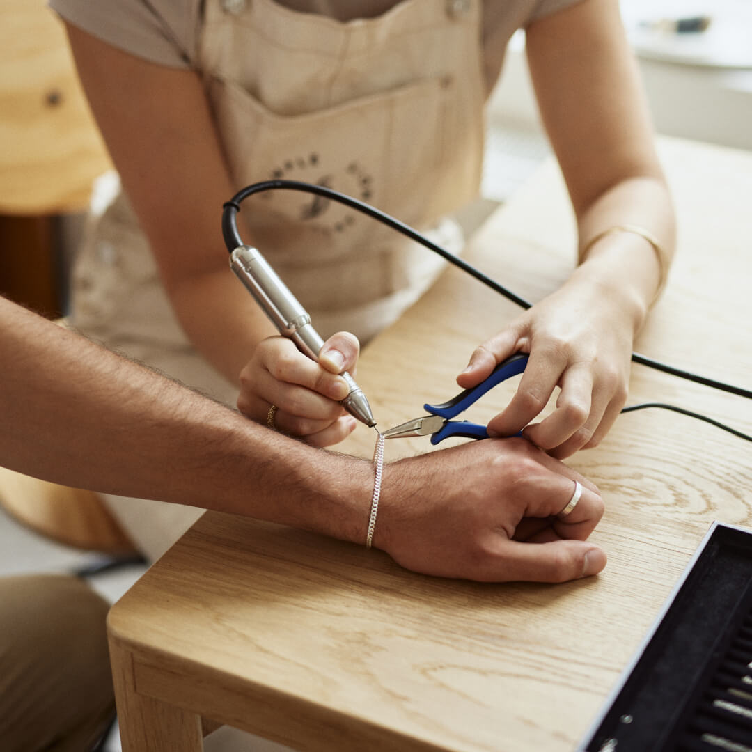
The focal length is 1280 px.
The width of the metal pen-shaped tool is twenty millimetres.
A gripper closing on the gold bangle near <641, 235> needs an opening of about fifty-three millimetres.
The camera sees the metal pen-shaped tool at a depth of seven hundred sixty-seven millimetres.
